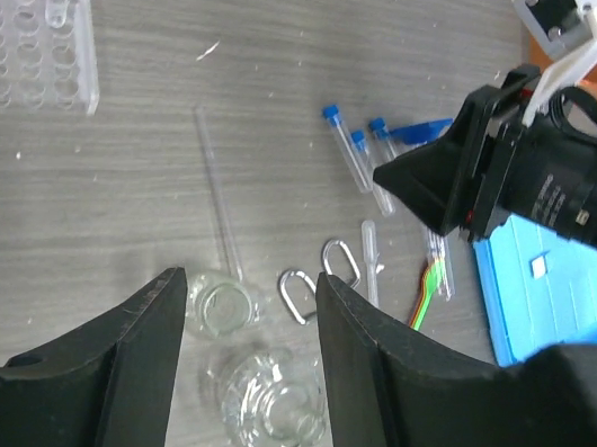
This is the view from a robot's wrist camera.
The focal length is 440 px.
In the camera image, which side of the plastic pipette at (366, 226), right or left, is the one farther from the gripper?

Right.

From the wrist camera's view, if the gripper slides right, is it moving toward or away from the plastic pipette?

Toward.

